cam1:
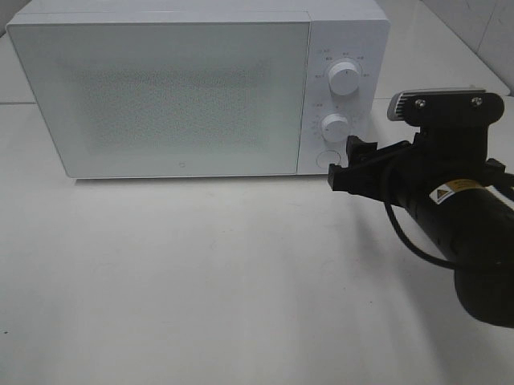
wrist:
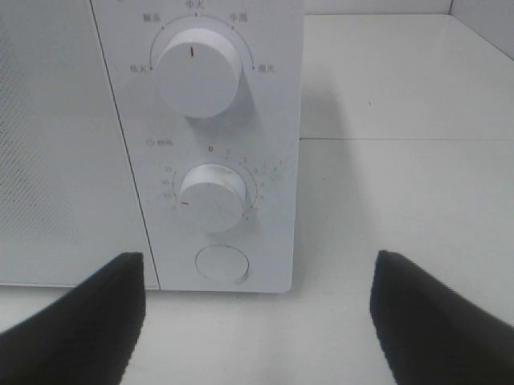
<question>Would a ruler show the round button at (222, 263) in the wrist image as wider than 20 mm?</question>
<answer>Yes</answer>
